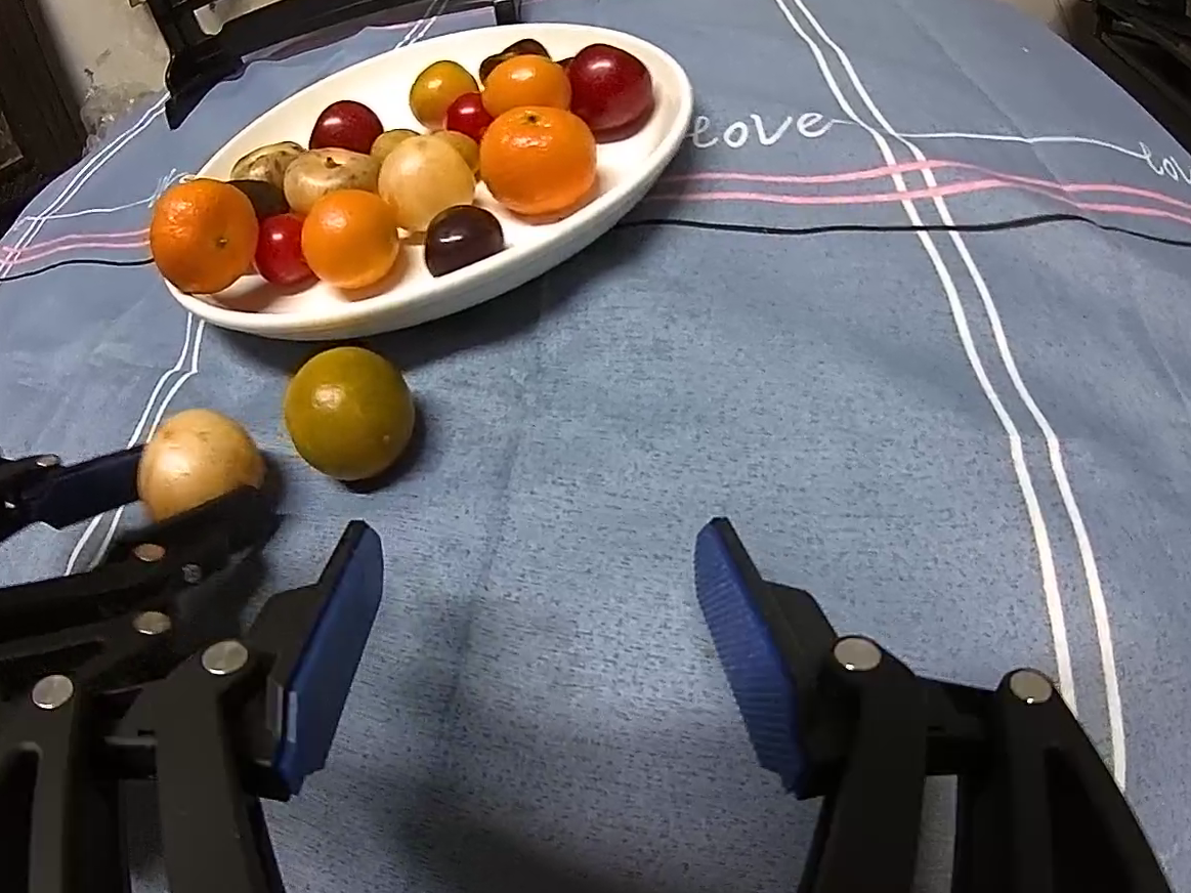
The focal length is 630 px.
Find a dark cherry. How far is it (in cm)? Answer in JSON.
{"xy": [462, 232], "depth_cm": 20.9}
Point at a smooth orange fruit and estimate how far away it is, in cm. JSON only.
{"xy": [206, 228], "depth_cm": 20.2}
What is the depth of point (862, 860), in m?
0.041
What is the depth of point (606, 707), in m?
0.127
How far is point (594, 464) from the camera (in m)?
0.172
